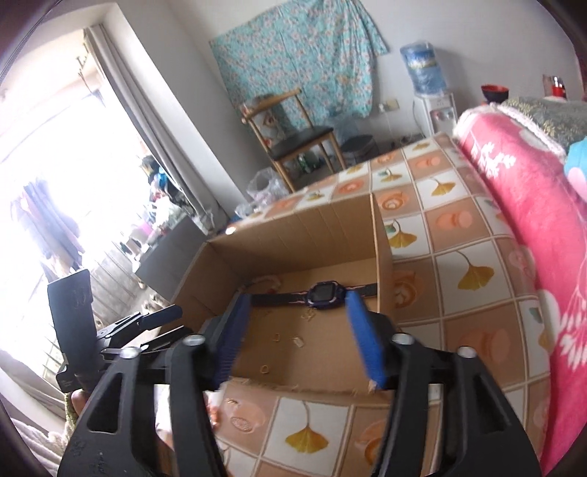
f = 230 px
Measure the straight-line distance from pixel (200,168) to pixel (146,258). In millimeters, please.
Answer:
about 797 millimeters
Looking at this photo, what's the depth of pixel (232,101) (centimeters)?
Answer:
about 165.5 centimeters
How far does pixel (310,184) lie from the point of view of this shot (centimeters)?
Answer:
about 168.1 centimeters
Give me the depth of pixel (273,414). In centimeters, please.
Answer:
about 21.9 centimeters
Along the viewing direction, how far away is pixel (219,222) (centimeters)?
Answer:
about 182.8 centimeters
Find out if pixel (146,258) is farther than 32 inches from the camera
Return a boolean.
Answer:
true
